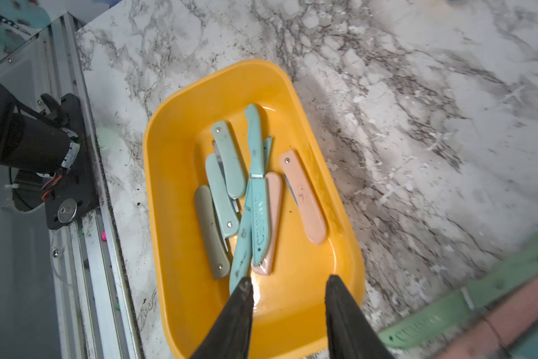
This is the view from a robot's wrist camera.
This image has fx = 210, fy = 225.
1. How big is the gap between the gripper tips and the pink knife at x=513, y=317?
around 21.5 centimeters
